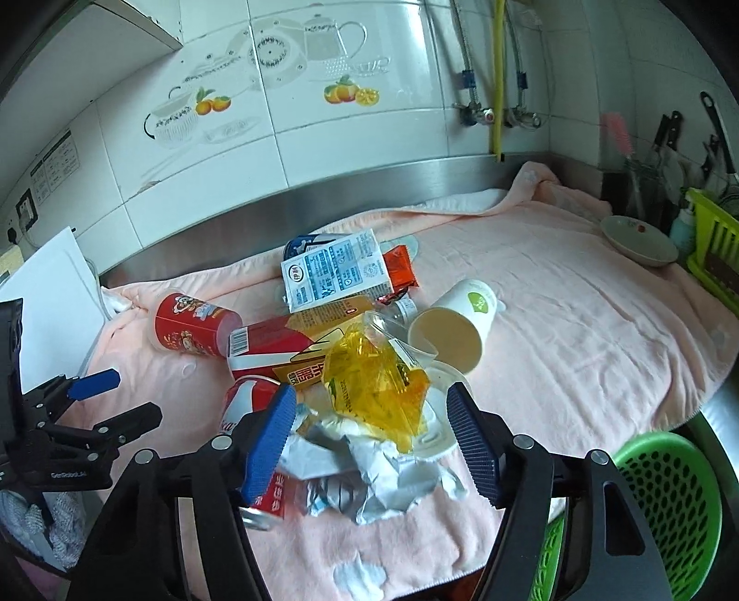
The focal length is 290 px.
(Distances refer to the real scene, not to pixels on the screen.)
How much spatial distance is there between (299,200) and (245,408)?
1.283 feet

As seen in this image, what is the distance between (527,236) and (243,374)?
46.3 centimetres

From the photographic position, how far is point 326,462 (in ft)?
0.47

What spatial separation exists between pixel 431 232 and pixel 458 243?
0.06 meters

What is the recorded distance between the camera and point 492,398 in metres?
0.22

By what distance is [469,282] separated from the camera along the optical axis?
267 millimetres

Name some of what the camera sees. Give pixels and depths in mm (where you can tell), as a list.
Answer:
- white paper cup (457, 324): 214 mm
- yellow wrapper (370, 384): 144 mm
- plate (638, 241)
- green dish rack (716, 250)
- green mesh basket (665, 499)

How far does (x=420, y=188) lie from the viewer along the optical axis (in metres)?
0.50

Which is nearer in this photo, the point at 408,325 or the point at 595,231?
the point at 408,325

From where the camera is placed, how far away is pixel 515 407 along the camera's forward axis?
21.0 centimetres

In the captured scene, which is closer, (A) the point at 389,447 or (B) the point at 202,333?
(A) the point at 389,447

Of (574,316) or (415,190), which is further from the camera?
(415,190)

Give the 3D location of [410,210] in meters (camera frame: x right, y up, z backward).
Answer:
(0.075, 0.185, -0.480)

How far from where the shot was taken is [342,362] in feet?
0.52

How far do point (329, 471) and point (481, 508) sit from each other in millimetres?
111

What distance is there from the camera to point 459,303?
223 millimetres

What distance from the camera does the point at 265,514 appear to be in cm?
13.3

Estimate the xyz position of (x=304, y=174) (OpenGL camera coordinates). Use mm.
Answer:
(-115, 251, -457)
